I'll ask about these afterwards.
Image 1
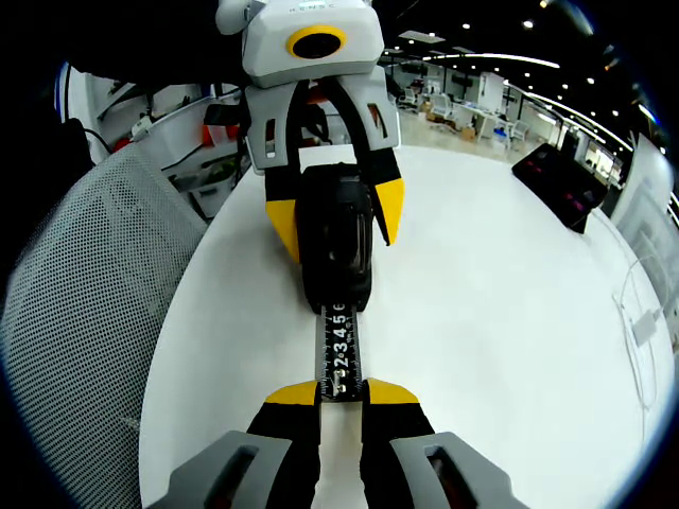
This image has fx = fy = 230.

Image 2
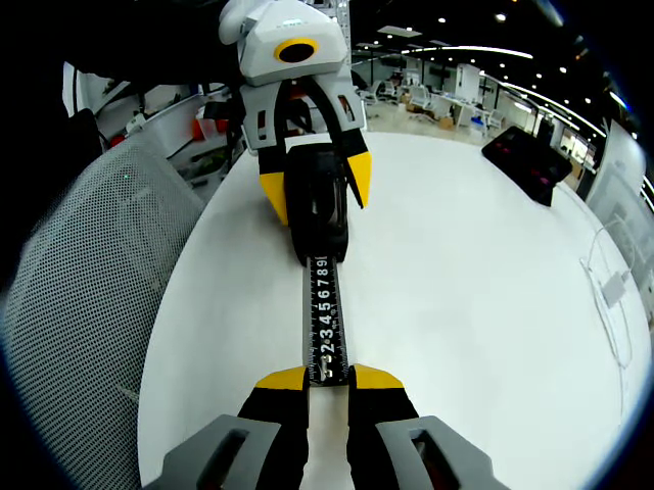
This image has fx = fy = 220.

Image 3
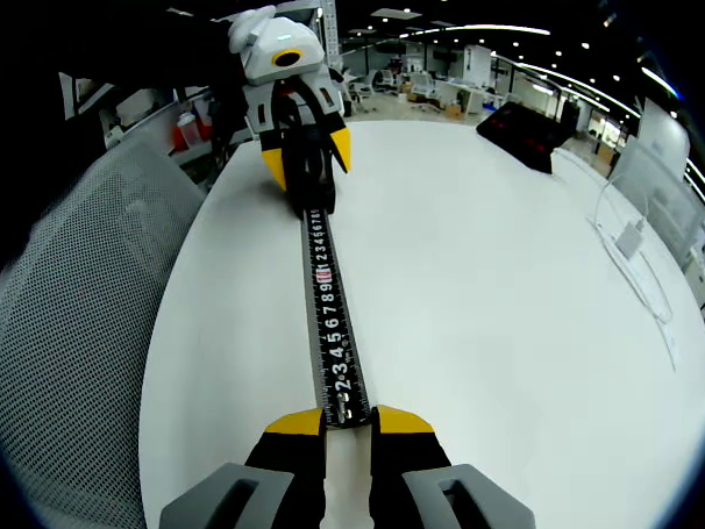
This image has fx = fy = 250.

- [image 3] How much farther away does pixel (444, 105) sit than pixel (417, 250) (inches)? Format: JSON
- {"result_in": 114.1}
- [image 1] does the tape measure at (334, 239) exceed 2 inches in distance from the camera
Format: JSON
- {"result": true}
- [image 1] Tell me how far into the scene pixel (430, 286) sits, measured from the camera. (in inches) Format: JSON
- {"result_in": 7.1}
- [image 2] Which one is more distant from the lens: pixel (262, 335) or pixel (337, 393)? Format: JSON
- {"result": "pixel (262, 335)"}
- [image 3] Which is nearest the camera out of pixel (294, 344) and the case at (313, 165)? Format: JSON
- {"result": "pixel (294, 344)"}
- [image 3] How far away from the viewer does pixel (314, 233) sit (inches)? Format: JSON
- {"result_in": 8.6}
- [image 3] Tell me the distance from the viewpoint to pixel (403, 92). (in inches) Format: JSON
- {"result_in": 131.1}
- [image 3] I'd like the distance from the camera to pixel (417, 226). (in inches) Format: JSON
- {"result_in": 9.2}
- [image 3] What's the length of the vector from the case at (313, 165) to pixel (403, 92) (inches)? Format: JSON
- {"result_in": 168.0}
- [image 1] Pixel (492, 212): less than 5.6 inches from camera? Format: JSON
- {"result": false}
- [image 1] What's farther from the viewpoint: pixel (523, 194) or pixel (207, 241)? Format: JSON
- {"result": "pixel (523, 194)"}
